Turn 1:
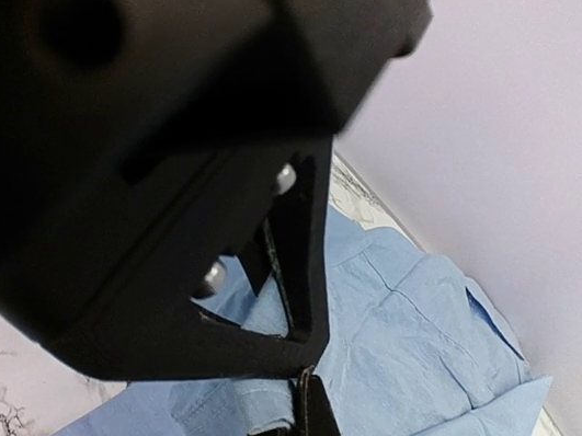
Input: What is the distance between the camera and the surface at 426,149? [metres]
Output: The surface at 426,149 sits about 0.496 m away.
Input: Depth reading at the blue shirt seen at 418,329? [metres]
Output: It's roughly 0.376 m from the lens.
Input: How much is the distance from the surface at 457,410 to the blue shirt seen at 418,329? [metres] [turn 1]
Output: Straight line: 0.098 m.
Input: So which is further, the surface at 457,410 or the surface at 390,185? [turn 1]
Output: the surface at 390,185
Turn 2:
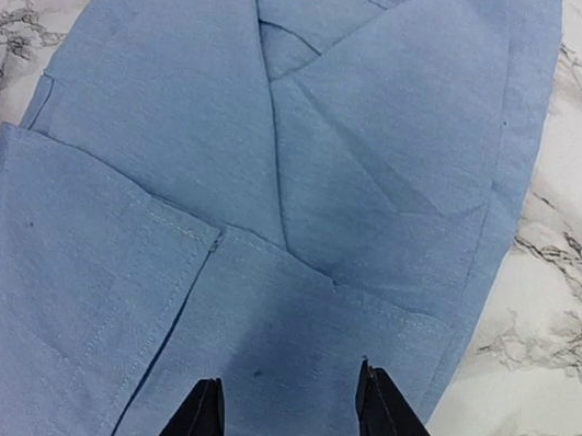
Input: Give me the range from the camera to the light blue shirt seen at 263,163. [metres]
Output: Roughly 0.157 m.
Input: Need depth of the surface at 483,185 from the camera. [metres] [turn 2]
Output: Maybe 0.151 m.
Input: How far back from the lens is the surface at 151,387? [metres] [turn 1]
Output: Maybe 0.233 m.
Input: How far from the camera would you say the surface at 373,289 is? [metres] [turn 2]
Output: About 0.145 m from the camera.
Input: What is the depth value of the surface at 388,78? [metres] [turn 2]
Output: Maybe 0.157 m.
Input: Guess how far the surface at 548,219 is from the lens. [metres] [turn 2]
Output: 0.153 m, roughly.
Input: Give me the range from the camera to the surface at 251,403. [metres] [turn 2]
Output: Depth: 0.137 m.
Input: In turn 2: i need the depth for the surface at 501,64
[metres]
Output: Looks like 0.156 m.
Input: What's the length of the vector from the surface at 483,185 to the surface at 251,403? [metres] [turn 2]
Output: About 0.133 m.
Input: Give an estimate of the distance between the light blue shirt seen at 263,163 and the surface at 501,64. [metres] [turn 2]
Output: Around 0.127 m, point to point.
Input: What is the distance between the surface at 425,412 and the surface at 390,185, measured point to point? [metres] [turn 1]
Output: It's about 0.334 m.
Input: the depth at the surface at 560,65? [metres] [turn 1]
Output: 0.343 m.
